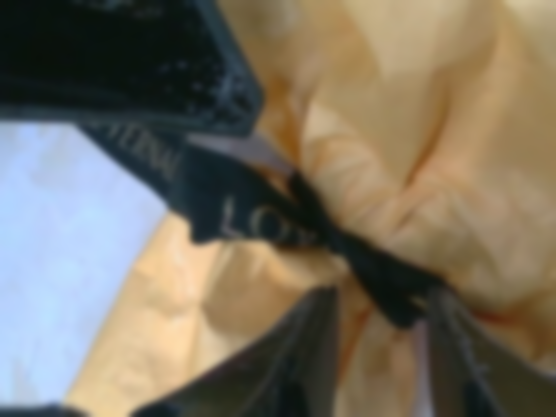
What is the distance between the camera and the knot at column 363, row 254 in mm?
149 mm
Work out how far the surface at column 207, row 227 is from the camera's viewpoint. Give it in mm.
152 mm
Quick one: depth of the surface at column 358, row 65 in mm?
143 mm
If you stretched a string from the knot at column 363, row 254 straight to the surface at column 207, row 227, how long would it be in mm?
40 mm
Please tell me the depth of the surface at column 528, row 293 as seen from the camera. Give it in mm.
129 mm
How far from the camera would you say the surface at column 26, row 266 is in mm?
267 mm
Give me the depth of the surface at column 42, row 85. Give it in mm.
116 mm
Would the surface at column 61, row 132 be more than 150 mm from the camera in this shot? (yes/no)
yes
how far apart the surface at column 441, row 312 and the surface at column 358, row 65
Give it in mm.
64 mm
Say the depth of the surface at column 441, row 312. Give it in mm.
120 mm
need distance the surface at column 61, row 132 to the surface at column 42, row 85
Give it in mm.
147 mm
